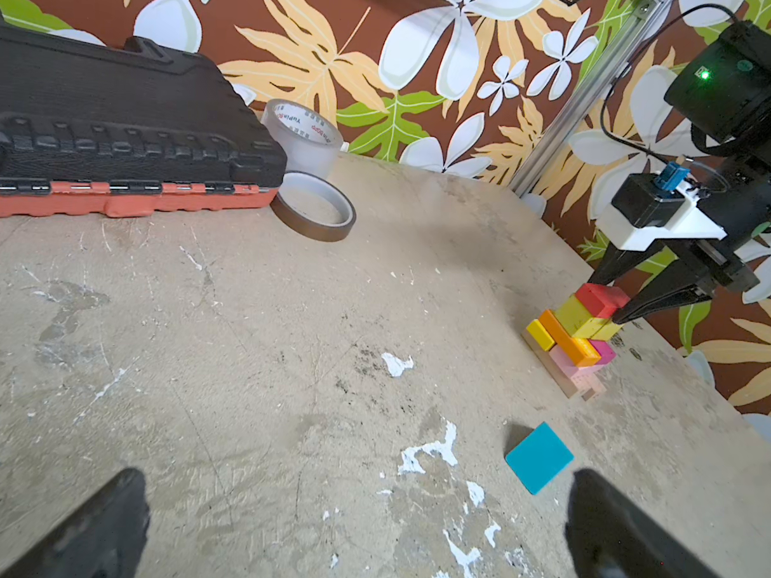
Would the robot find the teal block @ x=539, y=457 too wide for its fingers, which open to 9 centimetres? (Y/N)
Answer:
N
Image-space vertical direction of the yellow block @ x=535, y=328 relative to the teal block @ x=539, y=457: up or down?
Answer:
up
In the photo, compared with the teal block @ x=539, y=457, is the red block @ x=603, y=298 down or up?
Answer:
up
